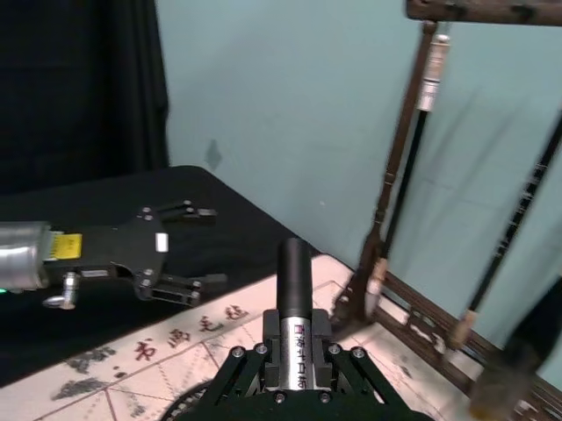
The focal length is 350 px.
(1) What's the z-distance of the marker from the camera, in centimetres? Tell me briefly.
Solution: Depth: 16.5 cm.
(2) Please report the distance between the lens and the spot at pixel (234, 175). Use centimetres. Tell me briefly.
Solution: Roughly 68.6 cm.
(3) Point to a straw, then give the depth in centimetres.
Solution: I can't find the straw in this picture.
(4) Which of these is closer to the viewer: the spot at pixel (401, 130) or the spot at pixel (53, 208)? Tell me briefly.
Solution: That would be the spot at pixel (401, 130).
